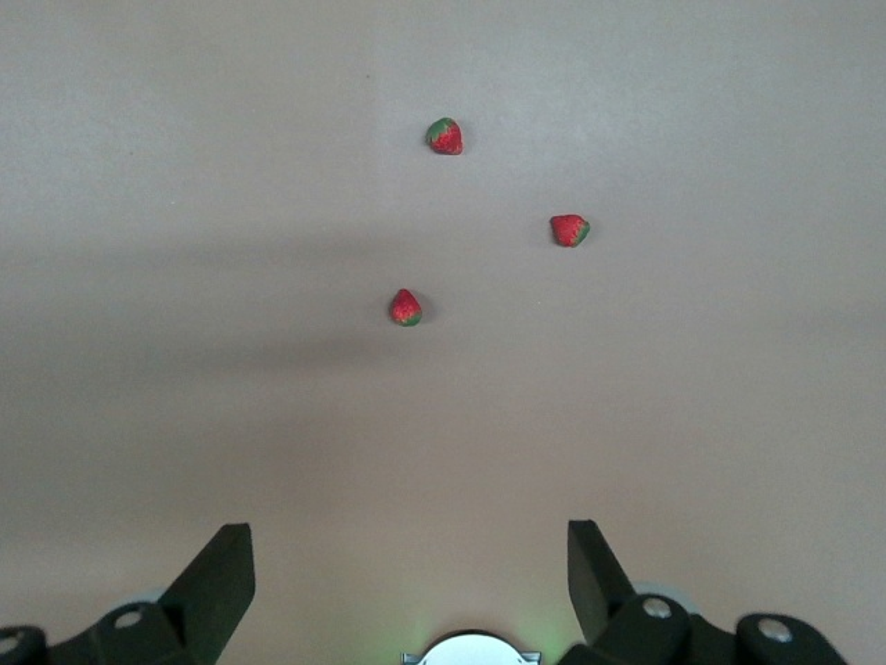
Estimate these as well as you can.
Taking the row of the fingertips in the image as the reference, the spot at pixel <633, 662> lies below it.
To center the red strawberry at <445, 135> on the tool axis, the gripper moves 1 cm to the right and 21 cm up.
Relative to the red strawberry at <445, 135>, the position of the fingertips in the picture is lower.
